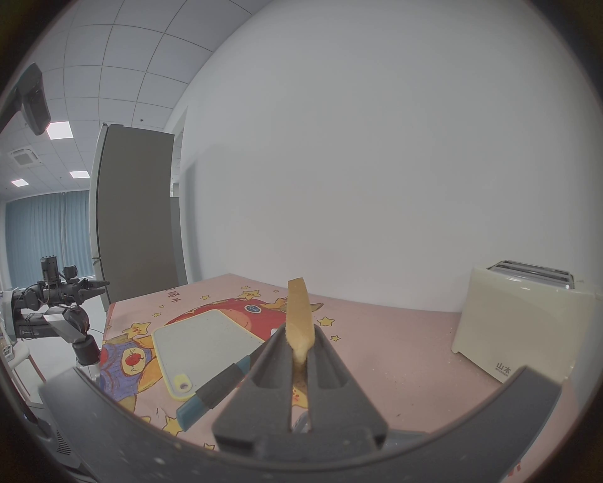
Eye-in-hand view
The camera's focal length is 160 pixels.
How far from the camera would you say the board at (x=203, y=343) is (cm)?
approximately 27.7cm
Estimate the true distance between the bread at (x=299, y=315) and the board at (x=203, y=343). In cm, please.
approximately 33.4cm
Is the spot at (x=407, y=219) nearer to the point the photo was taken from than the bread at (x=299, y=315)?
nope
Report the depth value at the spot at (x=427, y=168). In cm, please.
approximately 31.4cm
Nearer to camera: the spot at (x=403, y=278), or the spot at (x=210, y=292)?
the spot at (x=403, y=278)
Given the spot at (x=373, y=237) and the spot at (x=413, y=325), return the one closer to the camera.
the spot at (x=413, y=325)
